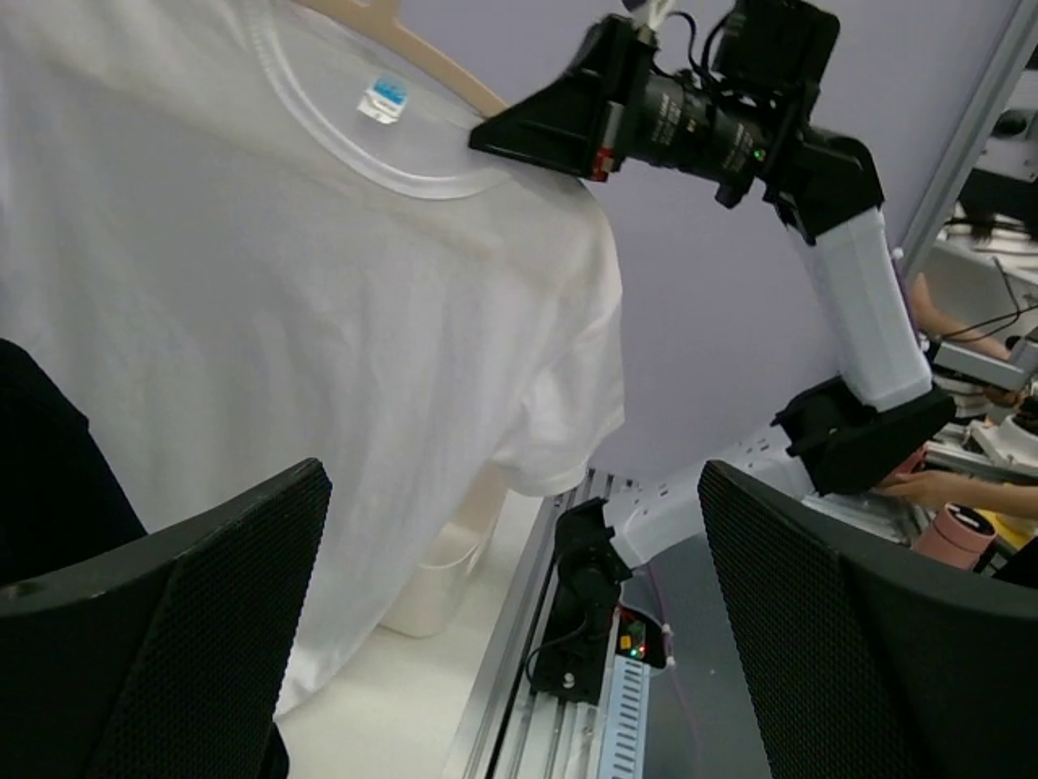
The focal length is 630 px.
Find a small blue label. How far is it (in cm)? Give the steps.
Position in the image: (383, 99)
Endpoints: (375, 118), (394, 79)
Size in pixels = √((394 - 375)² + (118 - 79)²) = 43 px
True size ≈ 2.8 cm
Distance = focal length × true size / size in pixels = 630 × 2.8 / 43 = 41.0 cm
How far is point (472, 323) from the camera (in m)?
0.475
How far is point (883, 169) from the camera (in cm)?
71.2
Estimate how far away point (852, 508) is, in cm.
103.0
